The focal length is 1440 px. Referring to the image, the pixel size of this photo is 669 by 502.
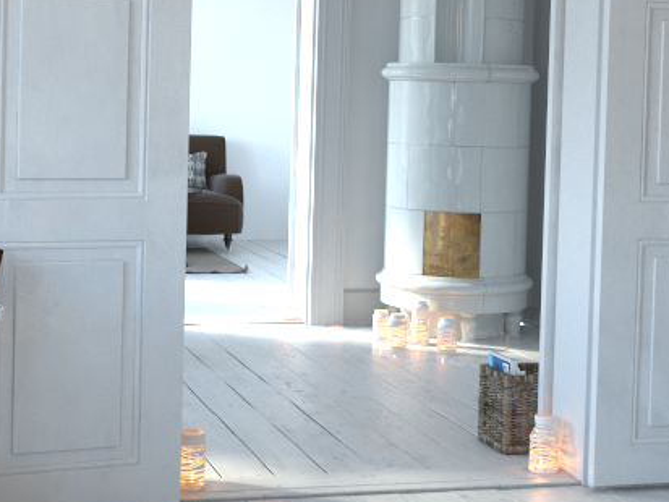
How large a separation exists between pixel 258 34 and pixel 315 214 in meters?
4.22

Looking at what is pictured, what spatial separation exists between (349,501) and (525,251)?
3.19m

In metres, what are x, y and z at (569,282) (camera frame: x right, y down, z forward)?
(0.74, 0.10, 4.61)

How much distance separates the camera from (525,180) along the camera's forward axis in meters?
7.14

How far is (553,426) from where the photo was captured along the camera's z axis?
4.62 metres

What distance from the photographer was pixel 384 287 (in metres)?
7.22

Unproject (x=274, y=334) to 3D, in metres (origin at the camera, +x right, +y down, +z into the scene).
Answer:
(-0.30, 0.41, 7.08)

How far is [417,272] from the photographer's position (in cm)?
704

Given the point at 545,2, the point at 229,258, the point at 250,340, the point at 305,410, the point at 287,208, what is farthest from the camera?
the point at 287,208

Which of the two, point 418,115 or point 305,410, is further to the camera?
point 418,115

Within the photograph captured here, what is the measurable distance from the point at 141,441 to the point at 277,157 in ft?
24.6

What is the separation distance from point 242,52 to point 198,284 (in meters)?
3.01

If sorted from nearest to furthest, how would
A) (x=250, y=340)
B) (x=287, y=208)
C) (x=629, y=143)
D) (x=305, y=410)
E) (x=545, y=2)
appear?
(x=629, y=143)
(x=305, y=410)
(x=250, y=340)
(x=545, y=2)
(x=287, y=208)

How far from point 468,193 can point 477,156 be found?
0.18m

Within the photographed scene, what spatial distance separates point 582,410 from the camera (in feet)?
14.9

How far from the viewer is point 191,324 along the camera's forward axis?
23.8 feet

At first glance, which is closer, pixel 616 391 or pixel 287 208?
pixel 616 391

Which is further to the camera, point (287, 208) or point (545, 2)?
point (287, 208)

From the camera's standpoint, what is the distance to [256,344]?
6788 mm

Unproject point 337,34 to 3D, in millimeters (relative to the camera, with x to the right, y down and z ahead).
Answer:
(17, -1097, 7241)

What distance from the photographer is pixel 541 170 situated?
7.56 metres

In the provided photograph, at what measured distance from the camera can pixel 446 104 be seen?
6.90 m

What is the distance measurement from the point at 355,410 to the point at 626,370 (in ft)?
4.30
